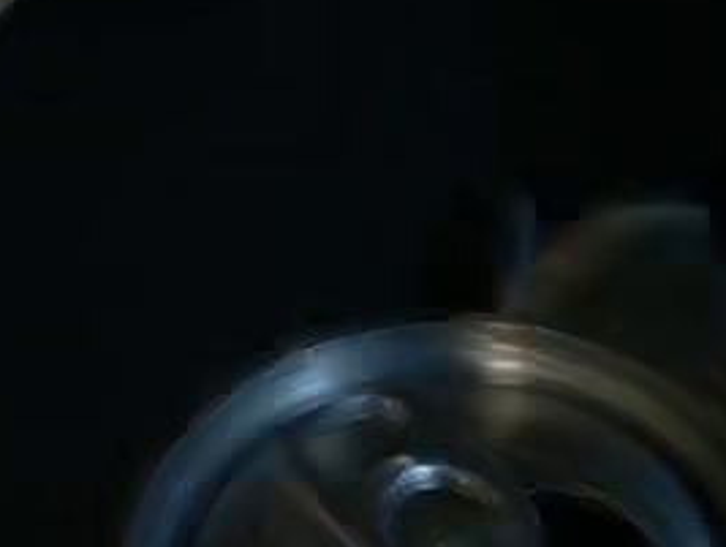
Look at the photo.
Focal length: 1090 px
**Question:** The spot at (x=248, y=466) is how far from the camera in metres?
**Answer:** Approximately 0.09 metres

**Question:** From the spot at (x=411, y=439), how far is the spot at (x=689, y=521) in metres?
**Answer:** Approximately 0.02 metres

**Question:** What's the camera's distance to the spot at (x=507, y=534) in metres?
**Answer:** Approximately 0.08 metres

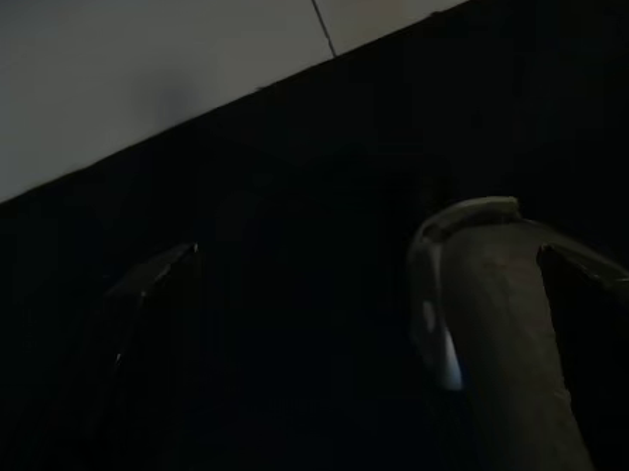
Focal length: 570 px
**Question:** The spot at (x=172, y=277) is how far from the camera in metres?
**Answer:** Approximately 0.10 metres

**Question:** From the spot at (x=442, y=217), how far is the spot at (x=143, y=313) in metres?
**Answer:** Approximately 0.22 metres

**Question:** What's the camera's distance to the spot at (x=442, y=217) in metres?
**Answer:** Approximately 0.28 metres

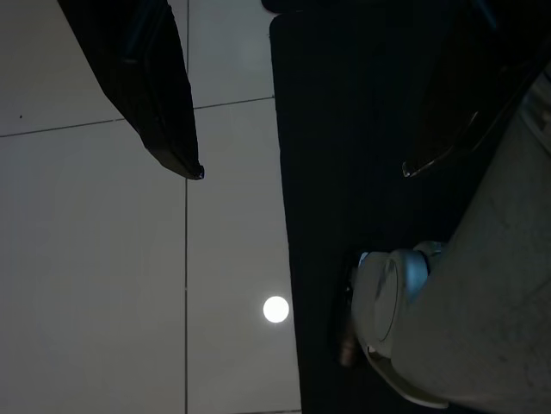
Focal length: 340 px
**Question:** The spot at (x=105, y=318) is how far from the camera in metres?
**Answer:** Approximately 0.37 metres

**Question:** From the spot at (x=274, y=177), how far is the spot at (x=133, y=235) in metres?
**Answer:** Approximately 0.18 metres

**Question:** What's the camera's distance to the spot at (x=68, y=156) in metres?
**Answer:** Approximately 0.45 metres

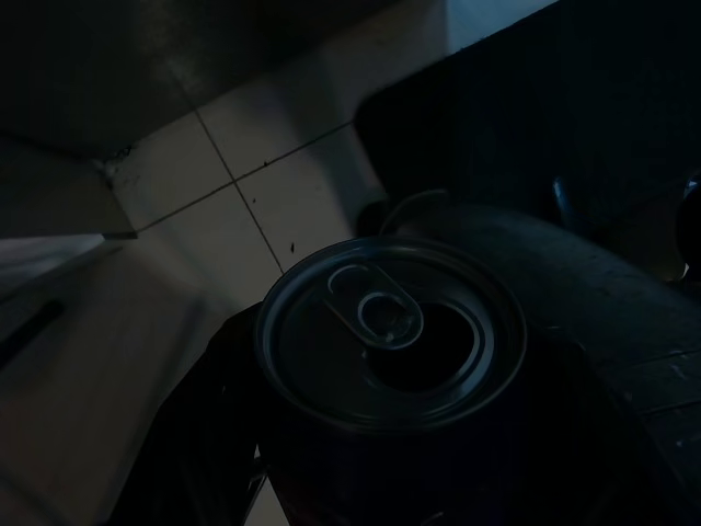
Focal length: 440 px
**Question:** The spot at (x=297, y=402) is how far from the camera in metres?
**Answer:** Approximately 0.07 metres

**Question:** From the spot at (x=425, y=271), how far is the spot at (x=412, y=46) in metres?
**Answer:** Approximately 0.50 metres

**Question:** What's the camera's distance to the spot at (x=597, y=215) in metres?
**Answer:** Approximately 0.54 metres

